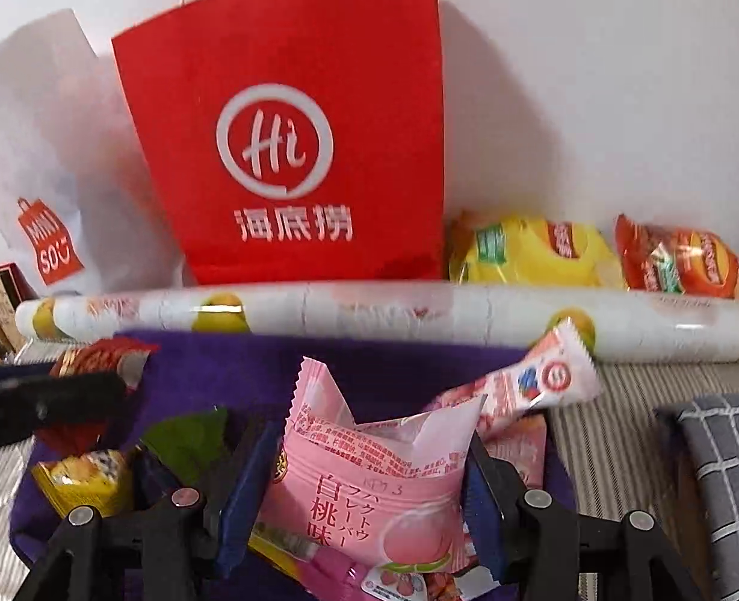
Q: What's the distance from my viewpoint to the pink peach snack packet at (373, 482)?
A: 81mm
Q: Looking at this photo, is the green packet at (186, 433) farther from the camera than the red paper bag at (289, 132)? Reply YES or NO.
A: NO
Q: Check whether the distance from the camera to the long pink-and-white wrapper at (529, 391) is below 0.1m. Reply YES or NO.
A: NO
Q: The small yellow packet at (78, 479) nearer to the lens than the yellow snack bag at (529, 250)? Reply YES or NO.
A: YES
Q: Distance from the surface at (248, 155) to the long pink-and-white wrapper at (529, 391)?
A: 224mm
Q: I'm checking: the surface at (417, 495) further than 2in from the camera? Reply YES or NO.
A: YES
